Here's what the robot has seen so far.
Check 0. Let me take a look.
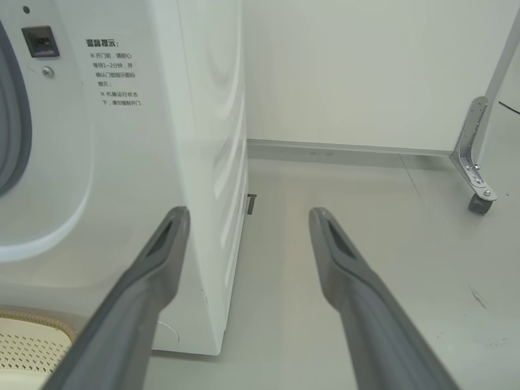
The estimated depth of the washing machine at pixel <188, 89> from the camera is 26.0 cm.
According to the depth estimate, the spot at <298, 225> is 73.6 cm from the camera.
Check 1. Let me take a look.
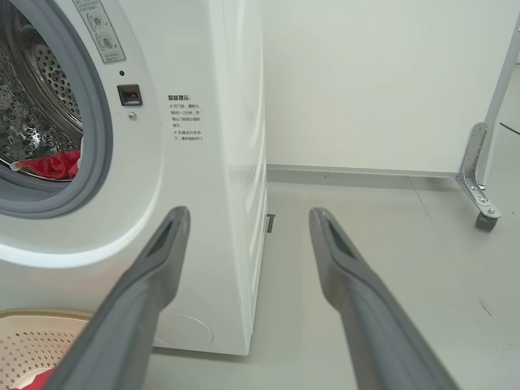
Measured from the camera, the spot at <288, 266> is 72.9 cm away.
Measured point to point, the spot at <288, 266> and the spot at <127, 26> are 58.8 cm apart.
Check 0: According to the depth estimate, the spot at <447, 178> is 90.0 cm from the camera.
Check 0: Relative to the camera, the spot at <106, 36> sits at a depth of 19.5 cm.
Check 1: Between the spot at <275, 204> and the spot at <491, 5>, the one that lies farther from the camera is the spot at <275, 204>.
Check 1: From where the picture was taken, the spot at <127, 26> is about 26.7 cm away.
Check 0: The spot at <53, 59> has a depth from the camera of 22.0 cm.
